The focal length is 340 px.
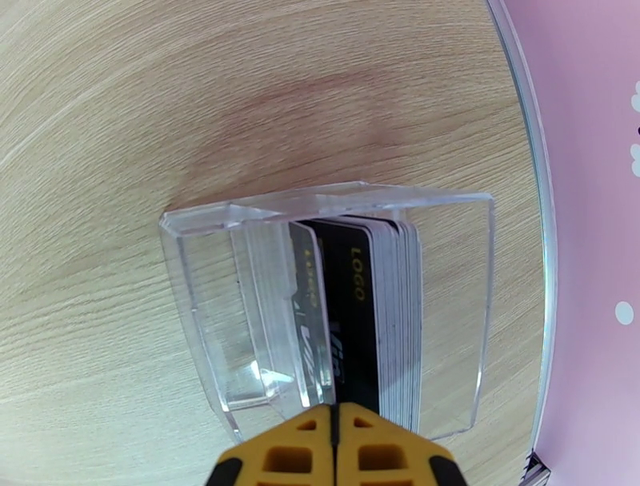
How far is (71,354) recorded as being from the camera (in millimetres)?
133

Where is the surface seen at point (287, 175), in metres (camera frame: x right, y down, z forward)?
(-0.019, -0.033, 0.145)

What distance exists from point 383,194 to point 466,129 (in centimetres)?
6.5

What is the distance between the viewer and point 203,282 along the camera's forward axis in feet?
0.470

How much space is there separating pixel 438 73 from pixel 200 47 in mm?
119

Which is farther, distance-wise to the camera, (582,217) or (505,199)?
(582,217)

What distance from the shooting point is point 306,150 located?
0.473ft

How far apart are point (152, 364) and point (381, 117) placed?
0.547ft

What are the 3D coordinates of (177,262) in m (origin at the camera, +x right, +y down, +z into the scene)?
(-0.068, 0.005, 0.139)

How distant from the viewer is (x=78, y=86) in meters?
0.107

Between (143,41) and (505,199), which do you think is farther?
(505,199)

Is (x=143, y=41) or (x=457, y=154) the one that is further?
(x=457, y=154)

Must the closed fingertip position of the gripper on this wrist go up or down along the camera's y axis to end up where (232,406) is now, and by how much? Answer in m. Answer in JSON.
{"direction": "down", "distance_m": 0.034}

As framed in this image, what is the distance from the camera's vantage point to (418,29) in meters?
0.143

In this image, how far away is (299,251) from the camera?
98 mm

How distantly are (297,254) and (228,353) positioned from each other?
8.2 centimetres

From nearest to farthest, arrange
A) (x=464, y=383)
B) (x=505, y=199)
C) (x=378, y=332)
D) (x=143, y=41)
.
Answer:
1. (x=378, y=332)
2. (x=143, y=41)
3. (x=505, y=199)
4. (x=464, y=383)

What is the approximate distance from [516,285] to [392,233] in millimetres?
154

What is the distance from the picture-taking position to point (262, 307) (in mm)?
147

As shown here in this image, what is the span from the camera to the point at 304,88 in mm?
137

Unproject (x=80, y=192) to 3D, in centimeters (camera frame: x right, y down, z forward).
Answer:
(-11.6, -2.7, 12.0)

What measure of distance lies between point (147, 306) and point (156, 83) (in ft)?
0.338

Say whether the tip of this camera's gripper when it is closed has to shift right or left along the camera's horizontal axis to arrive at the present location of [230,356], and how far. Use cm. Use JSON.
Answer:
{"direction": "left", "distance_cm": 5.1}

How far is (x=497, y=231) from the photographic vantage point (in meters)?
0.181

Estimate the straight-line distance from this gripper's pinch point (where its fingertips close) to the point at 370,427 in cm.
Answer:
1.8

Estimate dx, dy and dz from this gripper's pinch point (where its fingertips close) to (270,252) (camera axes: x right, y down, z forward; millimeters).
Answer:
(-24, -48, 30)

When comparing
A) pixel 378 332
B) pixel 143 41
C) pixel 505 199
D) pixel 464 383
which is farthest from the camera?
pixel 464 383
